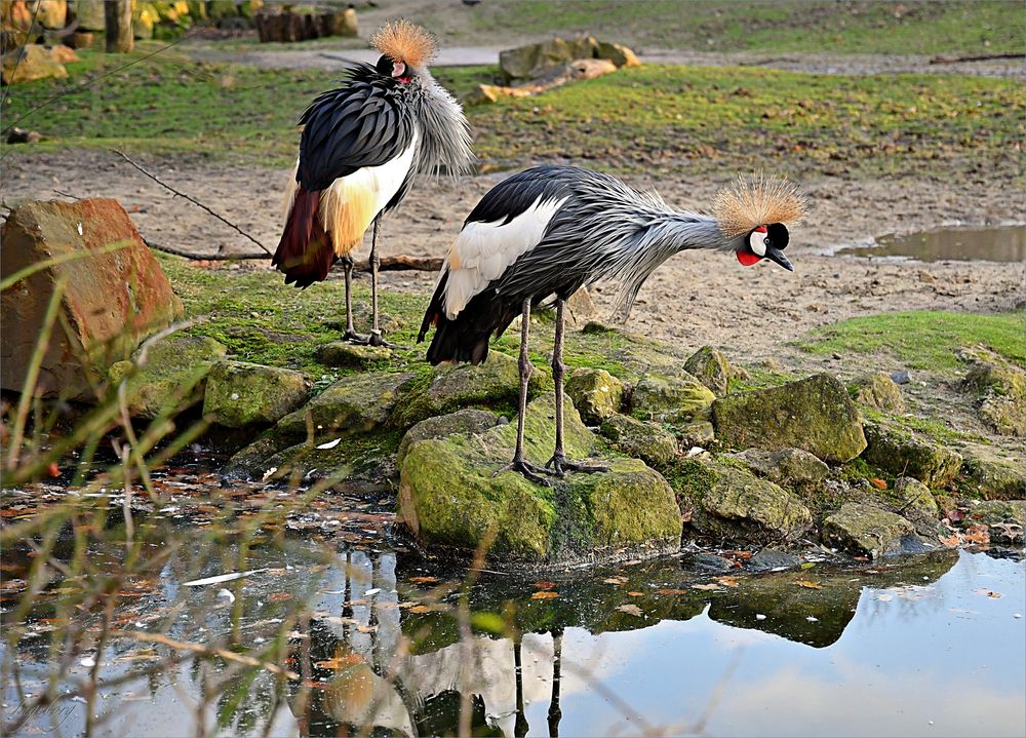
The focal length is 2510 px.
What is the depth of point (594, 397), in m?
12.055
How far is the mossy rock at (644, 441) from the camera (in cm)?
1127.3
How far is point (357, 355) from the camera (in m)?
13.195
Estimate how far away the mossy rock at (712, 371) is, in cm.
1283.6
